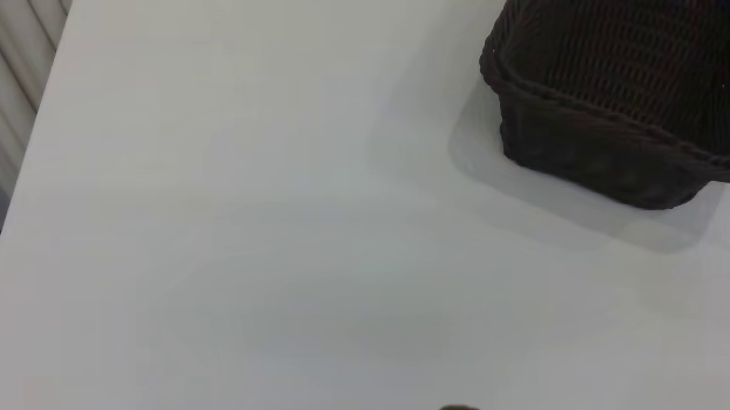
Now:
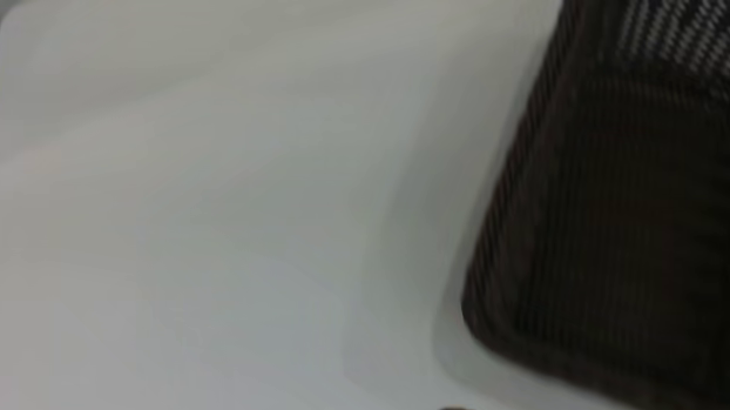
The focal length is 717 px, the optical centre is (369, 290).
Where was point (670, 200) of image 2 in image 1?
[667, 56]
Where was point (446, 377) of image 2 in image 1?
[461, 175]
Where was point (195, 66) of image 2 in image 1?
out of view
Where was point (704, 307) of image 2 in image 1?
[690, 135]
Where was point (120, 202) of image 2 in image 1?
[191, 22]
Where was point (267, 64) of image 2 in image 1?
out of view
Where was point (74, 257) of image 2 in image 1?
[147, 59]
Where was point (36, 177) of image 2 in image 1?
out of view
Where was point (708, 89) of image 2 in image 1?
out of view
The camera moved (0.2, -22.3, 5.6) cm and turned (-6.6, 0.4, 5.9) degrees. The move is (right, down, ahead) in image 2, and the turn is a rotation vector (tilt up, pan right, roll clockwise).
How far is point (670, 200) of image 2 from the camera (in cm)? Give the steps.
In image 1: (667, 56)
Lens distortion: small
Corrected for the turn = (667, 56) rotated by (6.6, -0.4, -5.9) degrees = (644, -70)
Disparity in y = -70 - 200 = -270 px
Pixels from centre = -70 - 290 = -360 px
Depth = (focal length * move down - pixels from centre * move ahead) / disparity = (717 * (-22.3) - (-360) * 5.6) / (-270) = (-15989.1 - (-2016)) / (-270) = -13973.1 / (-270) = 51.8 cm
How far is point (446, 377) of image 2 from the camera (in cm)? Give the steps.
In image 1: (461, 175)
Lens distortion: small
Corrected for the turn = (461, 175) rotated by (6.6, -0.4, -5.9) degrees = (441, 80)
Disparity in y = 80 - 377 = -297 px
Pixels from centre = 80 - 290 = -210 px
Depth = (focal length * move down - pixels from centre * move ahead) / disparity = (717 * (-22.3) - (-210) * 5.6) / (-297) = (-15989.1 - (-1176)) / (-297) = -14813.1 / (-297) = 49.9 cm
